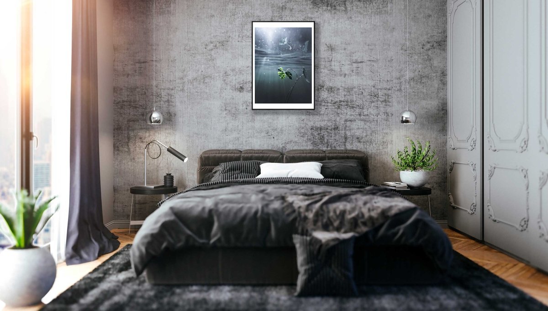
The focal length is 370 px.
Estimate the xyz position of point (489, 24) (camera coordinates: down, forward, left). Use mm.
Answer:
(-1286, 3637, -2121)

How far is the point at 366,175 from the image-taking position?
4309 millimetres

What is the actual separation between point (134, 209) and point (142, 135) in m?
0.90

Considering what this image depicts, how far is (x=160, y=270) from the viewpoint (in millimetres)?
2426

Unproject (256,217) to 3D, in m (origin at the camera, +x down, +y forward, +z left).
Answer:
(0.40, 2.41, 0.11)

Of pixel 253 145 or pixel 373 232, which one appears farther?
pixel 253 145

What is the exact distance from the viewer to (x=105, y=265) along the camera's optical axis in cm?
294

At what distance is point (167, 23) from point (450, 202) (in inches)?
159

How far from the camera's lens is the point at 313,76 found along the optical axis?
4.50 meters

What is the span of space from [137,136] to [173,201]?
7.10 ft

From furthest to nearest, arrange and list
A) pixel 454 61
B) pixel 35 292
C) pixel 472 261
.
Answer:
pixel 454 61 > pixel 472 261 > pixel 35 292

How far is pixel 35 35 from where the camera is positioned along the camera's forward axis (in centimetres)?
307

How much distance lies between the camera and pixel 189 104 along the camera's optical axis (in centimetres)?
451

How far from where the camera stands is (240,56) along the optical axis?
14.8 ft

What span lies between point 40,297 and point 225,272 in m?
1.12

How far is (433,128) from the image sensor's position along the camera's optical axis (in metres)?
4.56

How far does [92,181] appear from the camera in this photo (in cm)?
350

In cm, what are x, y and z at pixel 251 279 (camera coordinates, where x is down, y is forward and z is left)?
(82, 244, 15)

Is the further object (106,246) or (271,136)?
(271,136)

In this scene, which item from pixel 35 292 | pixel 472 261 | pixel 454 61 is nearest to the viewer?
pixel 35 292

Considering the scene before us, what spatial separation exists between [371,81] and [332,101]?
0.54 m

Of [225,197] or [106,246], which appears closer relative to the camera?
[225,197]

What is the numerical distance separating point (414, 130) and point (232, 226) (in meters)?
3.04
